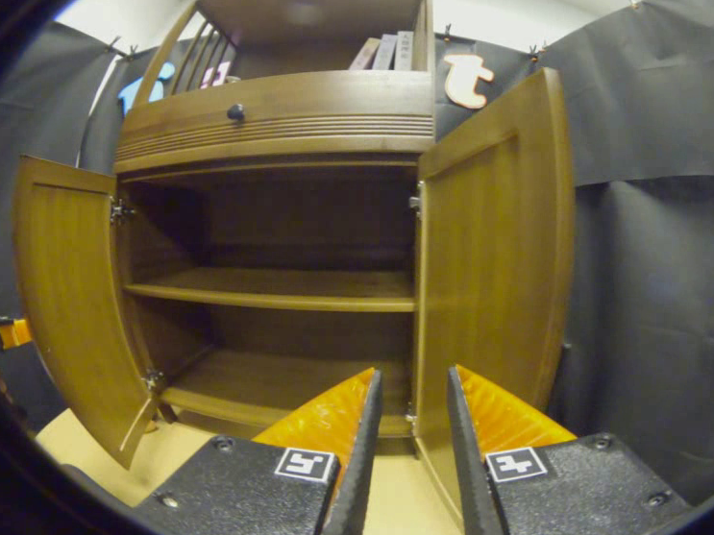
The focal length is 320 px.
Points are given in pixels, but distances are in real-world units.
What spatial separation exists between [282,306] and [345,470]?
38.6 centimetres

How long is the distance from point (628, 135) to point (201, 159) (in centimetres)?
101.6

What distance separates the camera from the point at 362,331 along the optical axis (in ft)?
2.613

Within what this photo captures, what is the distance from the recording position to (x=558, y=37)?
74.9 centimetres

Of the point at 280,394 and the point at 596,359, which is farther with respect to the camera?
the point at 596,359

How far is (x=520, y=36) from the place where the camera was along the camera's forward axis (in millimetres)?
901

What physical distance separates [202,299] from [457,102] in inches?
42.31

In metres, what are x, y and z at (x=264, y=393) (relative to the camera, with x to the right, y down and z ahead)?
(-0.216, 0.316, 0.619)

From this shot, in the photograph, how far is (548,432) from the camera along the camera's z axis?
7.4cm

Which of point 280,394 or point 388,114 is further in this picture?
point 280,394

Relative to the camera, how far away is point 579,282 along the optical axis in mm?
852

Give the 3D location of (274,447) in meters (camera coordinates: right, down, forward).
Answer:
(-0.027, 0.060, 0.075)

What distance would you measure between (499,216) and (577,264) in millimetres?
956

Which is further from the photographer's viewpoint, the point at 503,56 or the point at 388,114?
the point at 503,56

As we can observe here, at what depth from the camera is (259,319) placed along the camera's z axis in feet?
2.614

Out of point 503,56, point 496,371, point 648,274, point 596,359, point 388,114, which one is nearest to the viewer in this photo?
point 496,371

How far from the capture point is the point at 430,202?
1.144 ft

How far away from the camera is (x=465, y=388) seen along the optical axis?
0.390ft

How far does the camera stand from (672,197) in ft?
1.413

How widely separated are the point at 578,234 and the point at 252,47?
132.8cm

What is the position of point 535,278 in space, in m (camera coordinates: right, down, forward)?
(0.094, 0.008, 0.144)

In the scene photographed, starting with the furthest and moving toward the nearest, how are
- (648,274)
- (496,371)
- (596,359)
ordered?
(596,359), (648,274), (496,371)

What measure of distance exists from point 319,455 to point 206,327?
2.695 feet
